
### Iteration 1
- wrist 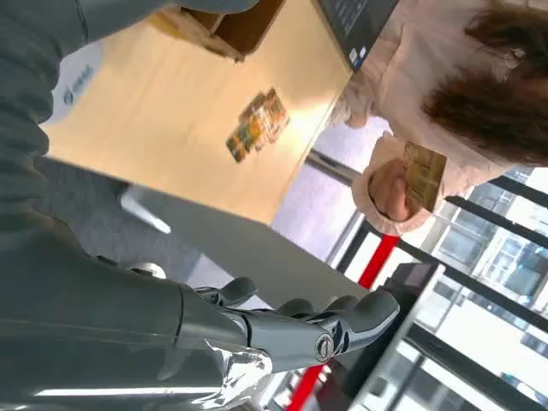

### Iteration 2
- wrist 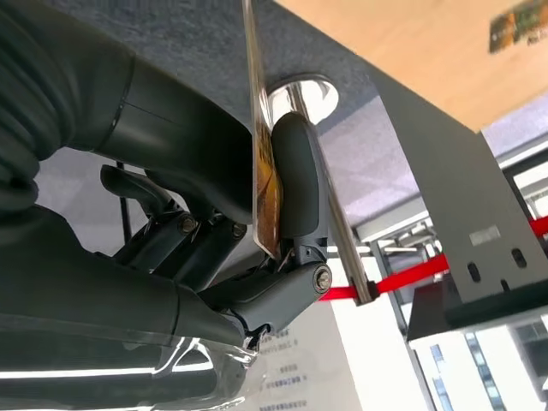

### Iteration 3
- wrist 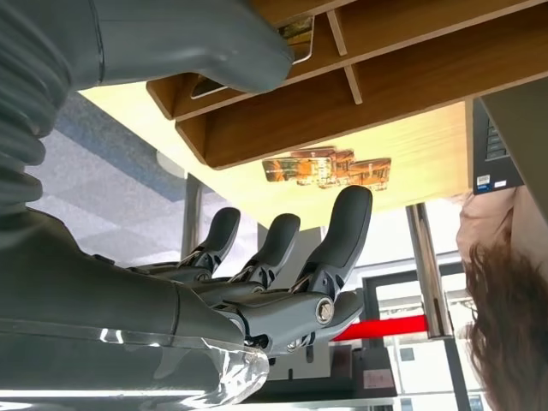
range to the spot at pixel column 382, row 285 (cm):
359.6
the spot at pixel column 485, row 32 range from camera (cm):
18.0
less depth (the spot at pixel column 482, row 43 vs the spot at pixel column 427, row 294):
spot at pixel column 482, row 43
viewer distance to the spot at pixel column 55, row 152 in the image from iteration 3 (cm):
172.9
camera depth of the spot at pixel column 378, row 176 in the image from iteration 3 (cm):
51.5
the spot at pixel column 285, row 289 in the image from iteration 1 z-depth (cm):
111.3
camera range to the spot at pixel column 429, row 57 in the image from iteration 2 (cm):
35.5
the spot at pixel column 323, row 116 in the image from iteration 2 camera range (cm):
174.9
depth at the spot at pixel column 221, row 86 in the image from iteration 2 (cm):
142.6
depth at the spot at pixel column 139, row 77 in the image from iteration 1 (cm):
38.9
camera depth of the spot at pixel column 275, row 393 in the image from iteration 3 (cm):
91.2
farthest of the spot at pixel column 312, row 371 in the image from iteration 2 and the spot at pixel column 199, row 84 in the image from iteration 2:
spot at pixel column 312, row 371 in the image from iteration 2
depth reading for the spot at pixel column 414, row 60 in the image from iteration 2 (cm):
35.4
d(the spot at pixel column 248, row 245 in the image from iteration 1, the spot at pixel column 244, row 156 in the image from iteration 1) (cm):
68.1
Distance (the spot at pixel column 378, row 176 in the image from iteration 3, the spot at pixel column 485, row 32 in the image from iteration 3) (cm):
34.1
